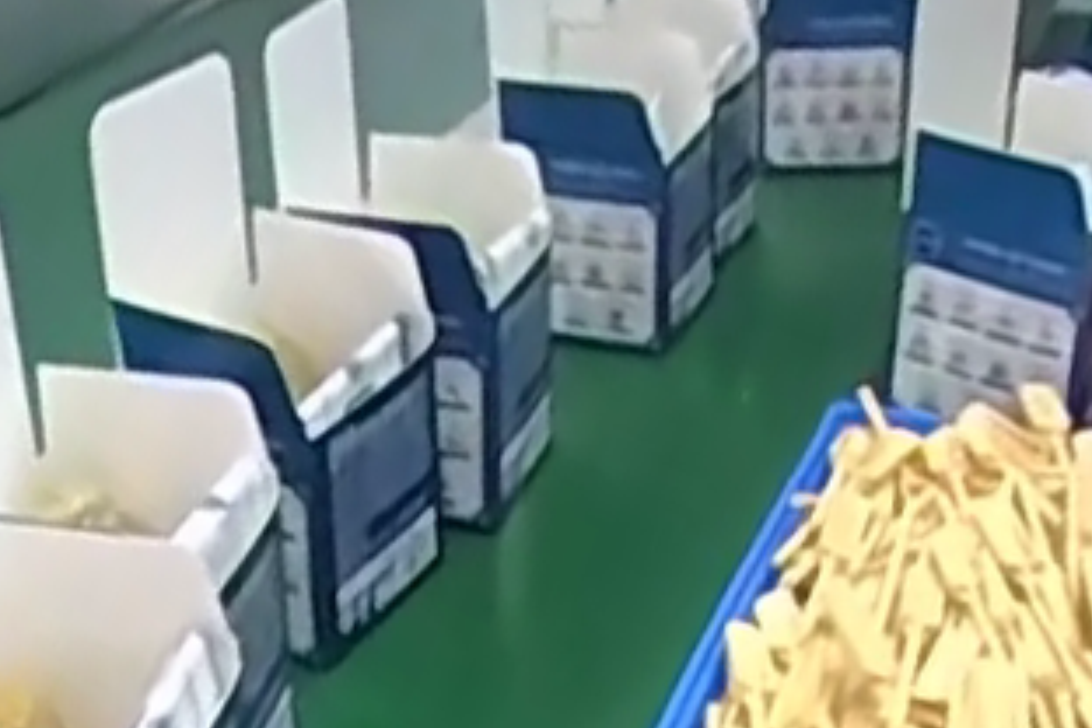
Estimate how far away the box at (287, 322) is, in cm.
66.4
